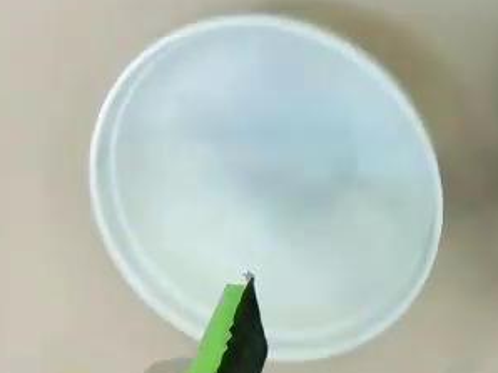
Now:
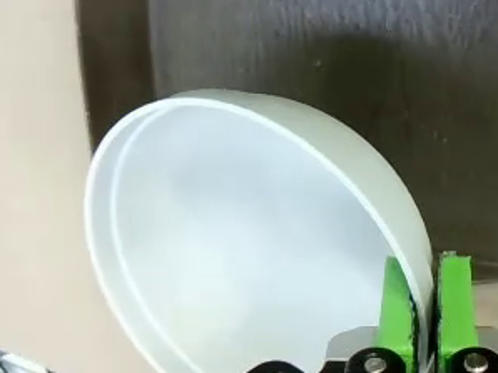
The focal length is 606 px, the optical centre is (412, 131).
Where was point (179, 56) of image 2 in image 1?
out of view
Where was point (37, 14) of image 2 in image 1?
[473, 68]
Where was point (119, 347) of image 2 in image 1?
out of view
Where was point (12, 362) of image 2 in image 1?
out of view
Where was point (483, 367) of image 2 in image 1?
on the gripper
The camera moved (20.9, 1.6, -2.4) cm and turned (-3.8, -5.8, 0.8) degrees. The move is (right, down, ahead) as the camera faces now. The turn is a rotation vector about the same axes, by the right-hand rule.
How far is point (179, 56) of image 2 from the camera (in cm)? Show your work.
Same point in image 1: out of view, so can't triangulate
Depth ≈ 22.5 cm
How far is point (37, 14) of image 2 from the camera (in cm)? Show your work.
Same point in image 1: (473, 68)
Lens distortion: too large to triangulate
Depth ≈ 23.1 cm
